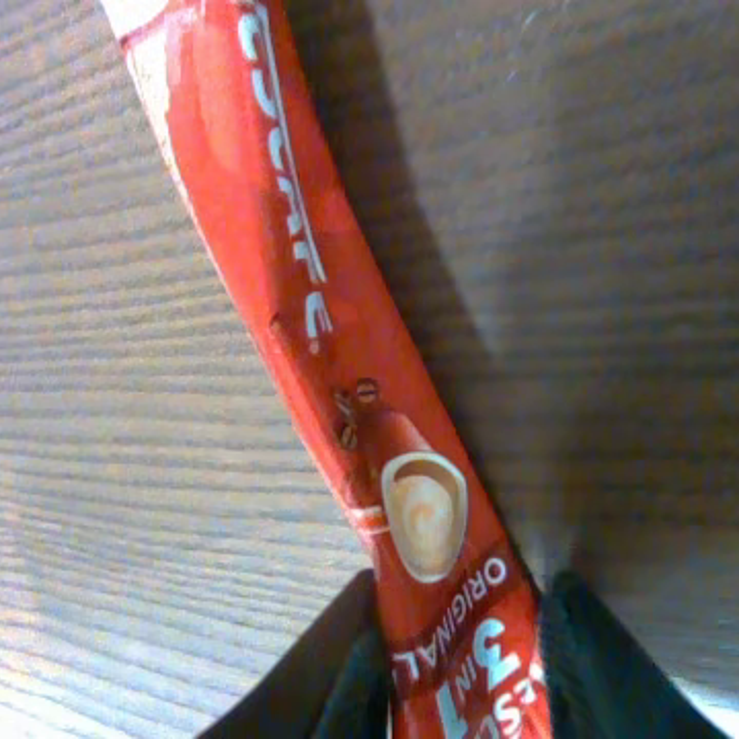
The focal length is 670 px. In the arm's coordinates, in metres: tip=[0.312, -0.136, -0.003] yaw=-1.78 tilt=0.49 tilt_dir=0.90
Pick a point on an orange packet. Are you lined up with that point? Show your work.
Orange packet: at (206, 48)
Spot straight below the gripper: (453, 605)
Gap right in the image: about -0.030 m
Gap up in the image: about 0.074 m
Image right, in the arm's axes = (cos(yaw), sin(yaw)) = (cos(-1.78), sin(-1.78)) = (-0.208, -0.978)
Image up, in the arm's axes = (-sin(yaw), cos(yaw)) = (0.978, -0.208)
Move = gap right * image right + gap up * image up = -0.030 * (-0.208, -0.978) + 0.074 * (0.978, -0.208) = (0.079, 0.014) m
New position = tip + move = (0.312, -0.136) + (0.079, 0.014) = (0.391, -0.122) m
Length of the move = sqrt(0.079^2 + 0.014^2) = 0.080 m
Lined up (within 0.02 m)? 0.080 >= 0.02, so no
